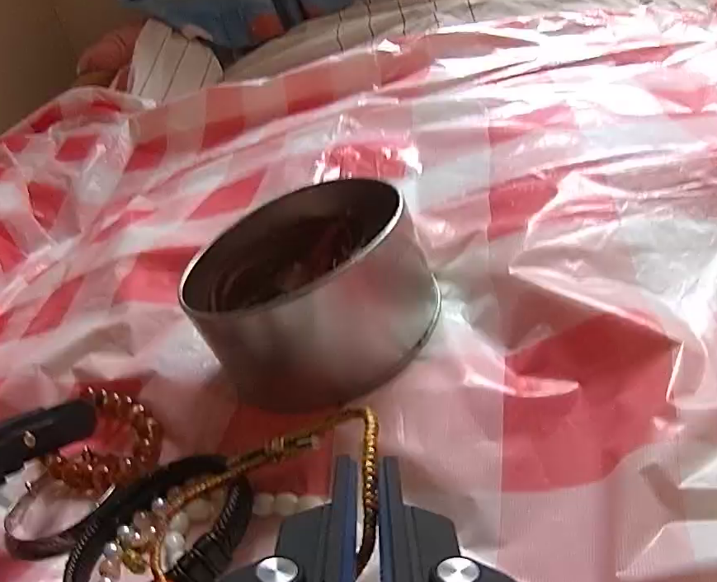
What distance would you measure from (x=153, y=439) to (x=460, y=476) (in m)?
0.13

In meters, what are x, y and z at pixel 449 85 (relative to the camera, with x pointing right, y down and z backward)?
(0.078, -0.184, -0.420)

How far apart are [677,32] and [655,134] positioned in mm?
268

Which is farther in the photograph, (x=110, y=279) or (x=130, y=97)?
(x=130, y=97)

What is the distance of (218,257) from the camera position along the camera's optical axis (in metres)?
0.23

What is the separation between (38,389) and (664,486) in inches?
11.47

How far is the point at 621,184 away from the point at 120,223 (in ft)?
1.26

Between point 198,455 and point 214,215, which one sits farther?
point 214,215

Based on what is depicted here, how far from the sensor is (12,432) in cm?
15.1

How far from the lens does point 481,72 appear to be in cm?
43.0

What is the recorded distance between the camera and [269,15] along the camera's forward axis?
2.873 feet

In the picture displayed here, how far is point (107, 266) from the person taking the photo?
0.32m

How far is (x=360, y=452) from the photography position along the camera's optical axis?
0.518 ft

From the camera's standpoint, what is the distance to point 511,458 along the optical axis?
0.450 feet

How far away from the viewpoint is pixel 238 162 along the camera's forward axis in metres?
0.43

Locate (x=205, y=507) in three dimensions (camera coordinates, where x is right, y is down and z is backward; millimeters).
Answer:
(-55, 76, -163)

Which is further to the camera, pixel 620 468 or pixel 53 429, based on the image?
pixel 53 429
